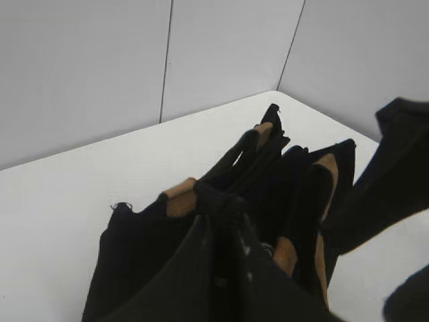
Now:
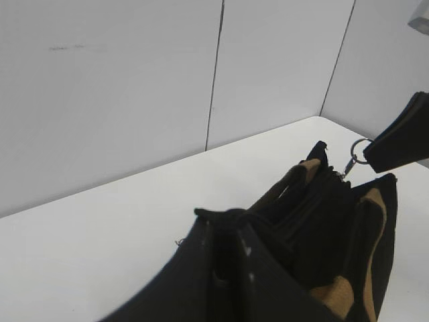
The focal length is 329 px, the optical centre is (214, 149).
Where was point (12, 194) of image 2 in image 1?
out of view
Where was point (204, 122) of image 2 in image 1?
[158, 91]
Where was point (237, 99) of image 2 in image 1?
[193, 68]
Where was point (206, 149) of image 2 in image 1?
[160, 121]
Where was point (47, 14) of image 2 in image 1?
out of view
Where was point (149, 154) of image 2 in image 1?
[97, 124]
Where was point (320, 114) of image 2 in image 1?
[277, 88]
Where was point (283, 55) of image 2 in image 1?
[242, 23]
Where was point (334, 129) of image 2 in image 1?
[291, 103]
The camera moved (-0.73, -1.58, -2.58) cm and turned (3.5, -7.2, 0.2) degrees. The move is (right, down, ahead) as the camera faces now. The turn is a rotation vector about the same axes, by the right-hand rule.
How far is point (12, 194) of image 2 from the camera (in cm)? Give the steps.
Match in image 1: out of view, so can't triangulate
Estimated depth ~ 46.7 cm
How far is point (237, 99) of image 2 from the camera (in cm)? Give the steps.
Match in image 1: (193, 68)
Lens distortion: small
Without the rotation = (193, 68) rotated by (-3.5, 7.2, -0.2) degrees = (234, 89)
Parallax in y = 89 - 99 = -10 px
Pixels from centre = 89 - 149 = -60 px
Depth = (focal length * move down - pixels from centre * move ahead) / parallax = (329 * (-1.58) - (-60) * (-2.58)) / (-10) = (-519.82 - 154.8) / (-10) = -674.62 / (-10) = 67.5 cm
